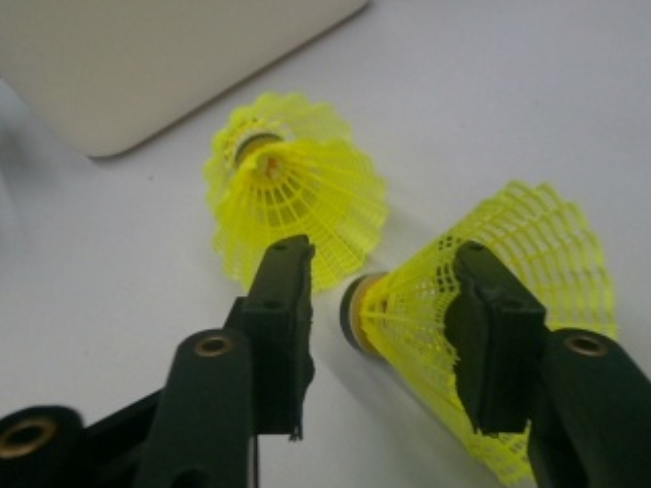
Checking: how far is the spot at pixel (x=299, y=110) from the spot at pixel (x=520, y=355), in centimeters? 13.2
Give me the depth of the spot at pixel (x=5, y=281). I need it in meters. 0.229
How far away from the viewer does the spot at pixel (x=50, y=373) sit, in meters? 0.184
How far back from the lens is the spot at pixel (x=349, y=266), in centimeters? 17.8
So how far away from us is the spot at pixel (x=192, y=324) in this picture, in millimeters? 182
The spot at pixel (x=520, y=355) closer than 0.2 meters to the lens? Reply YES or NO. YES.
